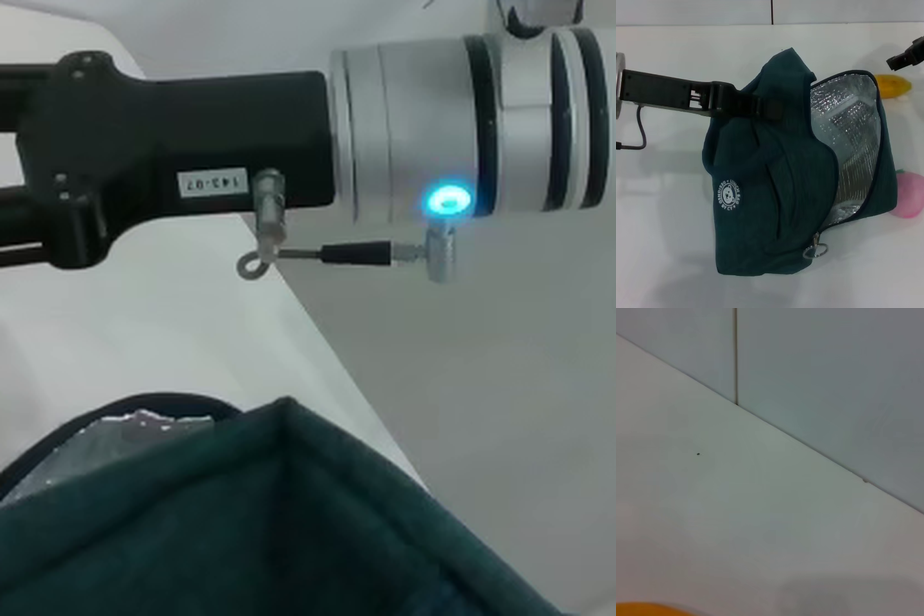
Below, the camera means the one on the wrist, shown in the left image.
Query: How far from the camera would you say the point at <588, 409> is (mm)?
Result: 1599 millimeters.
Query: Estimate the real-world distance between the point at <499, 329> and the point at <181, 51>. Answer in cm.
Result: 74.1 centimeters.
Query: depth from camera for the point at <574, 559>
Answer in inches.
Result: 65.2 inches.
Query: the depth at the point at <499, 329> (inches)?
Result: 63.3 inches.
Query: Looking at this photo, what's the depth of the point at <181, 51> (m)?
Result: 0.976 meters.
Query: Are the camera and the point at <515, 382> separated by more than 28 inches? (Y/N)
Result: Y.
